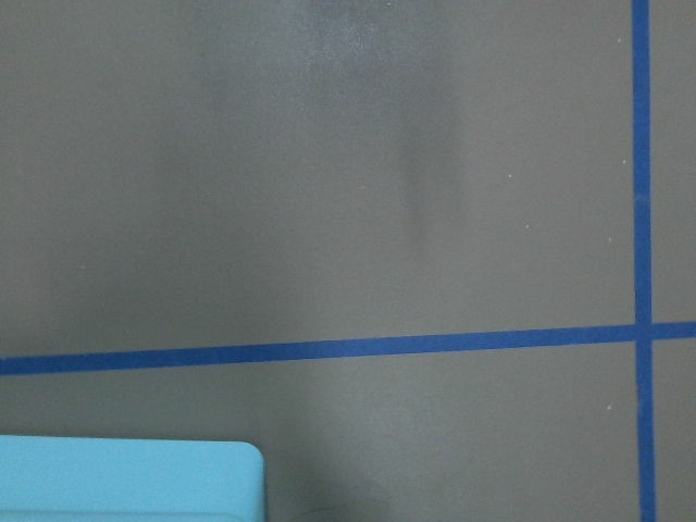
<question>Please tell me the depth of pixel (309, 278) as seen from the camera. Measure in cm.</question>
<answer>28.3 centimetres</answer>
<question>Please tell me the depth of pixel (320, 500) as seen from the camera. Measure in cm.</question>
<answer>29.1 centimetres</answer>
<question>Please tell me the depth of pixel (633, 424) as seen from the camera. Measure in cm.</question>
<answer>29.6 centimetres</answer>
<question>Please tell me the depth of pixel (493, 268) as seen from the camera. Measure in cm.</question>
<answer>28.7 centimetres</answer>
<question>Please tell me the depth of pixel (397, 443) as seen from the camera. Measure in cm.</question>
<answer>29.1 centimetres</answer>
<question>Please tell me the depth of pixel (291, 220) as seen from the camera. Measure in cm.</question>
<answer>28.0 centimetres</answer>
